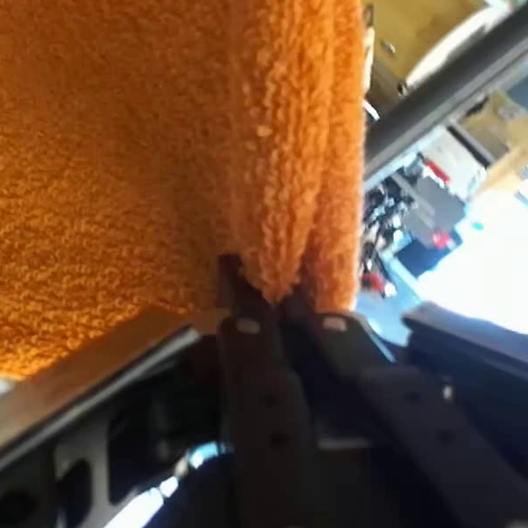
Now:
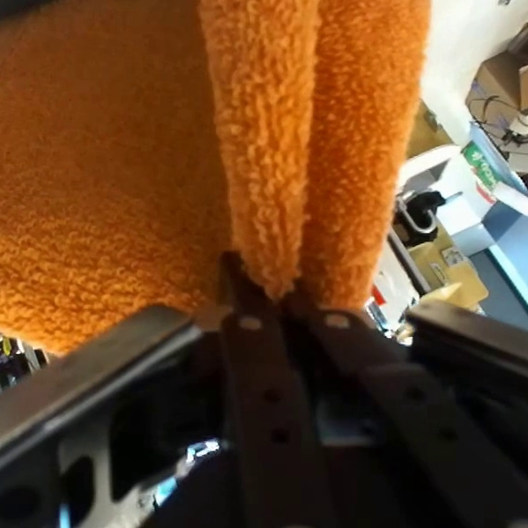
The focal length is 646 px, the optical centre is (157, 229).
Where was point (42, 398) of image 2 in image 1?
on the gripper
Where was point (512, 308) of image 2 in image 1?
out of view
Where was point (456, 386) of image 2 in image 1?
on the gripper
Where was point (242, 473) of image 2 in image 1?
on the gripper
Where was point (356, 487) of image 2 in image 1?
on the gripper
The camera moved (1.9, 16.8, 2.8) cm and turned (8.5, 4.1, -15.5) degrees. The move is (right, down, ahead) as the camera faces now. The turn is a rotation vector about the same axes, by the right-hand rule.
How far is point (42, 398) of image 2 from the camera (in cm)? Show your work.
In image 1: it moves with the camera, so can't triangulate
Depth ≈ 10.0 cm
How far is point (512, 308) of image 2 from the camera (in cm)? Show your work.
In image 1: out of view, so can't triangulate
Depth ≈ 457.7 cm
